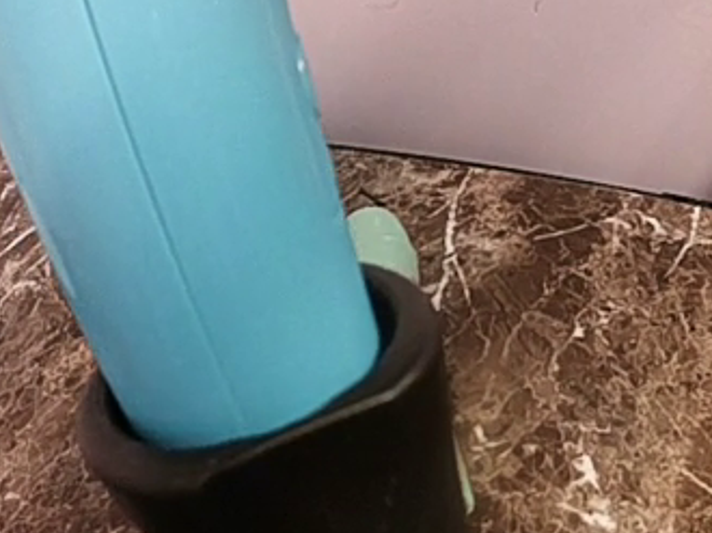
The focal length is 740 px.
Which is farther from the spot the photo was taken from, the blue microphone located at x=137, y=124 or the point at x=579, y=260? the point at x=579, y=260
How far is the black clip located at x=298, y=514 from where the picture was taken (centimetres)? about 6.8 centimetres
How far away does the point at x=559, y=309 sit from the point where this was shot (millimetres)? about 415 millimetres
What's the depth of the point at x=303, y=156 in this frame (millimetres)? about 67 millimetres
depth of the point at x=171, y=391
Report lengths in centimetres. about 6.7 centimetres
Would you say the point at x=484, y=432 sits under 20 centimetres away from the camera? no
